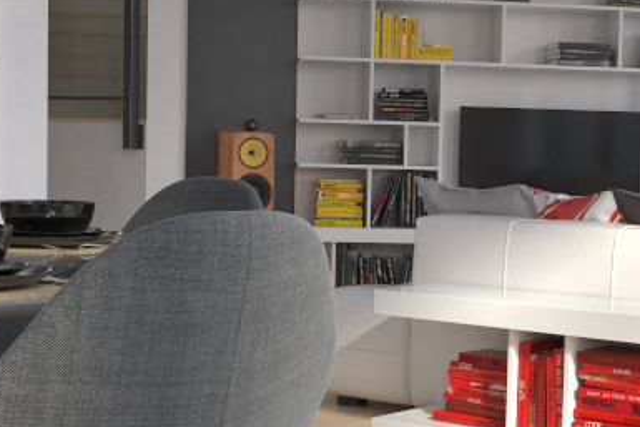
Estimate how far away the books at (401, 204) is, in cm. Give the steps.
Edges: (403, 175), (400, 226)
Physical span ≈ 30.1 cm
Span in the image = √((403 - 400)² + (226 - 175)²) = 51 px
Focal length ≈ 1470 px
Distance = focal length × physical span / span in the image = 1470 × 30.1 / 51 = 867.6 cm
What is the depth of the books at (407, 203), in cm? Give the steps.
Edges: (405, 173), (408, 227)
Physical span ≈ 31.2 cm
Span in the image = √((408 - 405)² + (227 - 173)²) = 54 px
Distance = focal length × physical span / span in the image = 1470 × 31.2 / 54 = 849.3 cm
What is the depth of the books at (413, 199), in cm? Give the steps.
Edges: (410, 172), (410, 226)
Physical span ≈ 31.5 cm
Span in the image = 226 - 172 = 54 px
Distance = focal length × physical span / span in the image = 1470 × 31.5 / 54 = 857.5 cm
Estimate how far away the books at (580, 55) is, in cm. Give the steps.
Edges: (545, 52), (616, 55)
Physical span ≈ 42.0 cm
Span in the image = √((616 - 545)² + (55 - 52)²) = 71 px
Distance = focal length × physical span / span in the image = 1470 × 42.0 / 71 = 869.6 cm
